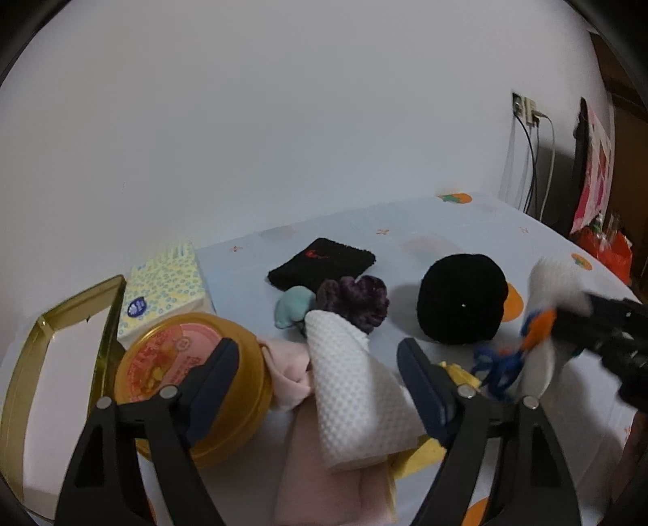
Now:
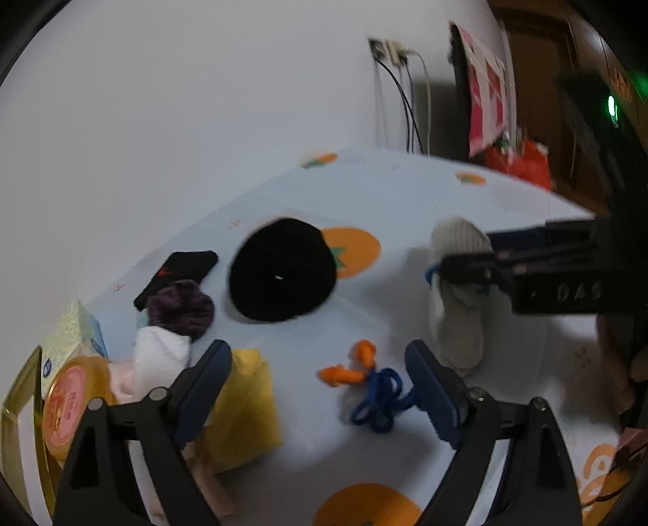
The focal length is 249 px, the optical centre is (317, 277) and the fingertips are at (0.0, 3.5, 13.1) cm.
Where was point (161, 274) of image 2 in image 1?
[309, 255]
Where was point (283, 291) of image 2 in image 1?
[462, 319]
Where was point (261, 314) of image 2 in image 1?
[437, 334]
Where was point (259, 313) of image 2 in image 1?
[435, 332]
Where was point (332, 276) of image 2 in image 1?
[500, 317]
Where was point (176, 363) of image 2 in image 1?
[369, 361]
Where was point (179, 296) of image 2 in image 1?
[366, 291]
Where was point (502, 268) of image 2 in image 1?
[618, 349]
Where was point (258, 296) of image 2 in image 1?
[443, 316]
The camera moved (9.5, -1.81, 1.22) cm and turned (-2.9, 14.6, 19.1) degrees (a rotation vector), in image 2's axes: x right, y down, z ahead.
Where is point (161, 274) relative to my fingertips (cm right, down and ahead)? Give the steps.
Match in image 1: (309, 255)
Lens distortion: too large to triangulate
Estimated depth ≈ 25.0 cm
Right of the camera ≈ -18.2 cm
Down from the camera ≈ -0.4 cm
Offset = (right, down, depth) - fingertips = (-18.2, -0.4, 25.0) - (0.0, 3.5, 13.1) = (-18.2, -3.9, 11.9) cm
If I closed now, would that point be between the fingertips? no
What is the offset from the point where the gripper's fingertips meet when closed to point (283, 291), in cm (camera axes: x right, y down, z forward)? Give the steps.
Match in image 1: (462, 319)
Lens distortion: too large to triangulate
Estimated depth ≈ 17.5 cm
Right of the camera = (x - centre x) · depth / focal length = (283 - 317) · 17.5 / 249 = -2.4 cm
Down from the camera = (y - centre y) · depth / focal length = (291 - 277) · 17.5 / 249 = 1.0 cm
Offset = (right, down, depth) - fingertips = (-2.4, 1.0, 17.5) - (0.0, 3.5, 13.1) = (-2.4, -2.5, 4.4) cm
If I closed now, would that point be between the fingertips? no
